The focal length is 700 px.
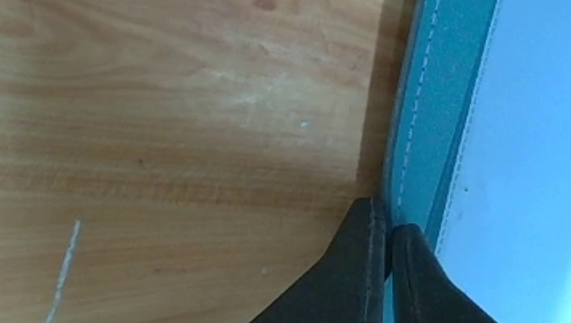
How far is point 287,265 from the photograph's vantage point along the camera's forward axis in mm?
148

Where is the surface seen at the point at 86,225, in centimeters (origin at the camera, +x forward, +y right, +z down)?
(13.2, -3.5, 1.1)

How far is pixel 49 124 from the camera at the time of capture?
126 mm

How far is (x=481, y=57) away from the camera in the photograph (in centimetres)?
14.3

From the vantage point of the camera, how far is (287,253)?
0.147 m

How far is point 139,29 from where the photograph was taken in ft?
0.415

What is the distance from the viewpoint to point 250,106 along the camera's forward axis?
0.137 meters

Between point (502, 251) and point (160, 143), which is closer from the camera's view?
point (160, 143)

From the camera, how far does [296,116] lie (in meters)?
0.140

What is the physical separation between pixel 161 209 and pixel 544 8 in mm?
89

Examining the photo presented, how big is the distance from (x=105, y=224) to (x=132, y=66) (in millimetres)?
29

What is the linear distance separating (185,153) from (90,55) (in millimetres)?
24

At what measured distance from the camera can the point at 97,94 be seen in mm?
127

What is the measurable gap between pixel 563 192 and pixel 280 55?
0.075 metres

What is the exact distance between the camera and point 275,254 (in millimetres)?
147

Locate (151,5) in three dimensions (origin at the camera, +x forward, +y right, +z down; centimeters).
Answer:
(12.6, -2.3, -2.7)

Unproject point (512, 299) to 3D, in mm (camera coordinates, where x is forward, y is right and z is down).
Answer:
(161, 54, 33)

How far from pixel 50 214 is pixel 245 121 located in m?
0.038

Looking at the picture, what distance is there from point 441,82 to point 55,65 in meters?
0.073
